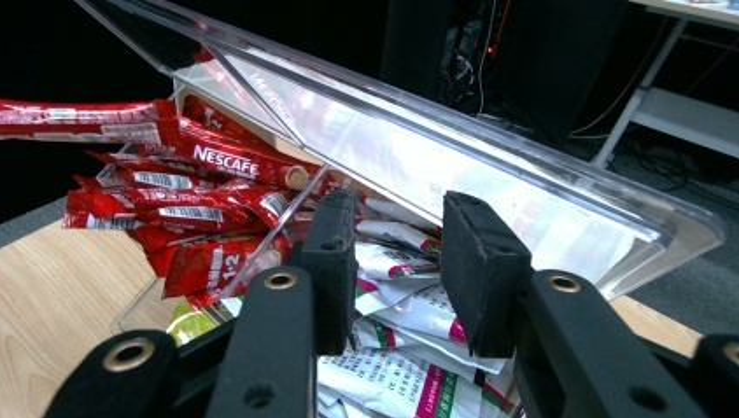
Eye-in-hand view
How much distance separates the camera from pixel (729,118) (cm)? 137 centimetres
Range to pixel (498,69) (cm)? 188 centimetres
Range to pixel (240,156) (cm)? 23 centimetres
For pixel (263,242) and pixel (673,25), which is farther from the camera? Pixel (673,25)
